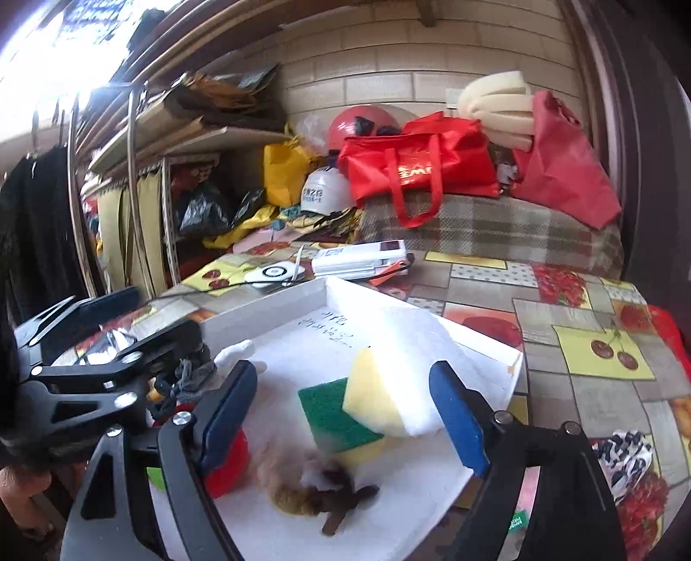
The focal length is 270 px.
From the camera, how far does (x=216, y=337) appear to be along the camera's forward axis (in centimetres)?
25.3

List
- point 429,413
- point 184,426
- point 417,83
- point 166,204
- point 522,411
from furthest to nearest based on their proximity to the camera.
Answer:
point 166,204, point 417,83, point 522,411, point 429,413, point 184,426

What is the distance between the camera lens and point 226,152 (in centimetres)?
100.9

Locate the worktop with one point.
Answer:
[605,311]

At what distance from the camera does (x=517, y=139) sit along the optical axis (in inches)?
20.64

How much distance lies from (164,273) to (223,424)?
1100mm

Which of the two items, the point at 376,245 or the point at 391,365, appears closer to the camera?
the point at 391,365

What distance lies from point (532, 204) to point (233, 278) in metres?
0.676

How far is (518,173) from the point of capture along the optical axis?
0.568 m

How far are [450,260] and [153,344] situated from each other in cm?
47.5

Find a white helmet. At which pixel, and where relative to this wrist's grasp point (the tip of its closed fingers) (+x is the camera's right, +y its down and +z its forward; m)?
(328, 190), offset (-0.044, -0.352, 0.655)

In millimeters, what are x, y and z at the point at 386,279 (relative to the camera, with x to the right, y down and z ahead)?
(66, -19, 403)

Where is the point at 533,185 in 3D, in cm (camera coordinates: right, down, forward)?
(46.8, -26.2, 49.2)

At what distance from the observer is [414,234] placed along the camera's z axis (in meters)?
0.647

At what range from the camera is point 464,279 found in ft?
1.334

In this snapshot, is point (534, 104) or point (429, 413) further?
point (534, 104)

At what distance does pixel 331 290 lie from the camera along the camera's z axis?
1.099 feet

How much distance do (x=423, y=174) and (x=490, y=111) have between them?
0.954 ft

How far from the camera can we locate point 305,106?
0.917 metres
